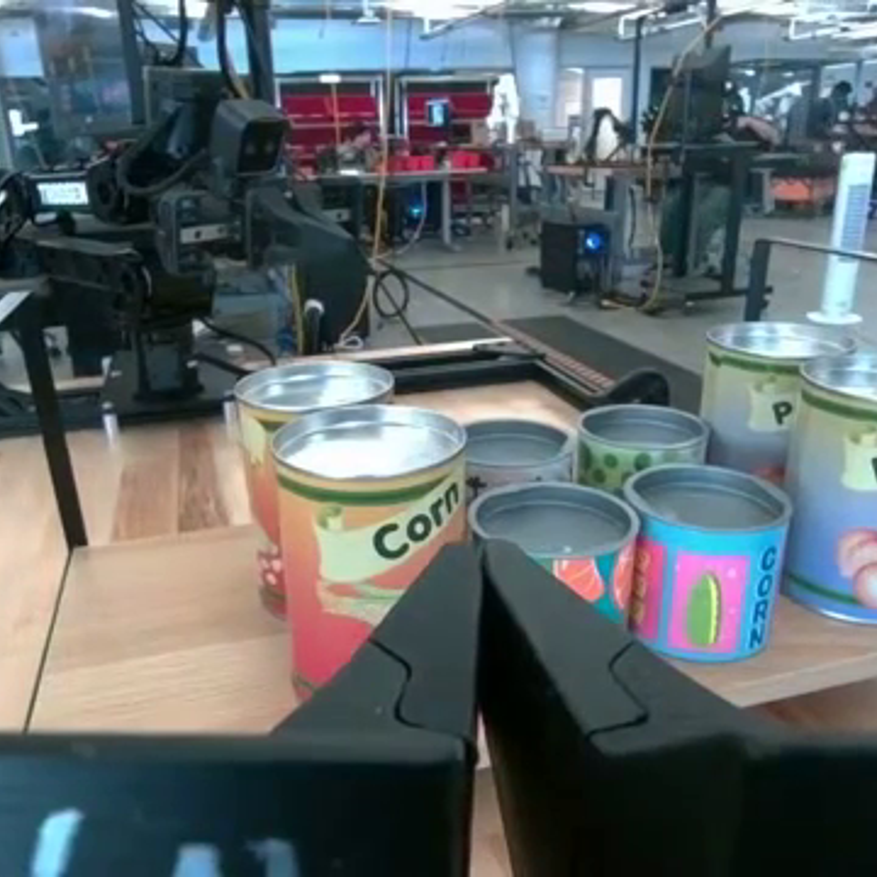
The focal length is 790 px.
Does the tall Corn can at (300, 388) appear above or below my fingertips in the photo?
above
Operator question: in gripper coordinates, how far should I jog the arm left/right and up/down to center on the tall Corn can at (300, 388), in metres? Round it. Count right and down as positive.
-0.05, 0.04
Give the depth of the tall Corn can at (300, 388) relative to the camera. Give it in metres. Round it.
0.35
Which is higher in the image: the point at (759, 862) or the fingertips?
the fingertips
